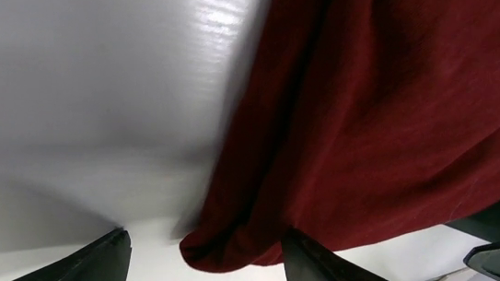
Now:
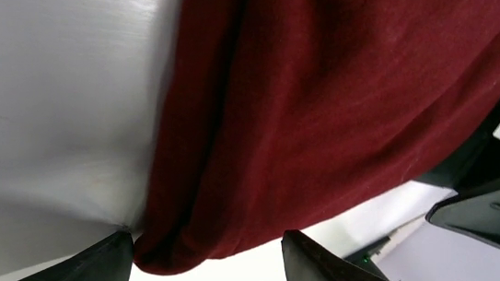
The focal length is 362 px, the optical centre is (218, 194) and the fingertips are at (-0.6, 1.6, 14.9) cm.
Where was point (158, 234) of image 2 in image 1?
[214, 230]
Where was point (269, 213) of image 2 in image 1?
[313, 226]
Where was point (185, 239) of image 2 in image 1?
[240, 237]
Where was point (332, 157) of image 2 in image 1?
[381, 180]
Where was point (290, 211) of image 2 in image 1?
[334, 228]
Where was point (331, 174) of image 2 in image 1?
[378, 197]
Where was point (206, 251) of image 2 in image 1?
[257, 252]
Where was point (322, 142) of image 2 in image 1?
[372, 164]
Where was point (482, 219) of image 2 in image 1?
out of view
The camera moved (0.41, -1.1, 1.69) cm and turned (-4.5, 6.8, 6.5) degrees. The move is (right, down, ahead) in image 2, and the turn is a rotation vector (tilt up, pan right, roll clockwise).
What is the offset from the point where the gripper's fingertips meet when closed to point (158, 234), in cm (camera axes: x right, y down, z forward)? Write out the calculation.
Same point in image 1: (214, 230)
Lens distortion: small
With the camera's turn undone = (214, 230) rotated by (4.5, -6.8, -6.5) degrees = (173, 204)
Disparity in y = 204 − 234 = -30 px
Pixels from centre = 204 − 194 = 10 px
Depth = (focal length × move down − pixels from centre × move ahead) ÷ disparity = (362 × (-1.1) − 10 × 1.69) ÷ (-30) = (-398.2 − 16.9) ÷ (-30) = -415.1 ÷ (-30) = 13.8 cm
Right of the camera = (x − centre x) × depth ÷ focal length = (158 − 218) × 13.8 ÷ 362 = -2.3 cm
Down from the camera = (y − centre y) × depth ÷ focal length = (234 − 194) × 13.8 ÷ 362 = 1.5 cm
From the fingertips = (right, down, depth) − fingertips = (-2.3, 1.5, 13.8) − (-0.6, 1.6, 14.9) = (-1.7, -0.1, -1.1) cm
Between the fingers? yes
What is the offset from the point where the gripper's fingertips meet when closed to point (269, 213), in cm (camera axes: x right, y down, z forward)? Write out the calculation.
Same point in image 1: (313, 226)
Lens distortion: small
With the camera's turn undone = (313, 226) rotated by (4.5, -6.8, -6.5) degrees = (269, 189)
Disparity in y = 189 − 213 = -24 px
Pixels from centre = 189 − 194 = -5 px
Depth = (focal length × move down − pixels from centre × move ahead) ÷ disparity = (362 × (-1.1) − (-5) × 1.69) ÷ (-24) = (-398.2 − (-8.45)) ÷ (-24) = -389.75 ÷ (-24) = 16.2 cm
Right of the camera = (x − centre x) × depth ÷ focal length = (269 − 218) × 16.2 ÷ 362 = 2.3 cm
Down from the camera = (y − centre y) × depth ÷ focal length = (213 − 194) × 16.2 ÷ 362 = 0.9 cm
From the fingertips = (right, down, depth) − fingertips = (2.3, 0.9, 16.2) − (-0.6, 1.6, 14.9) = (2.9, -0.7, 1.3) cm
Between the fingers? maybe
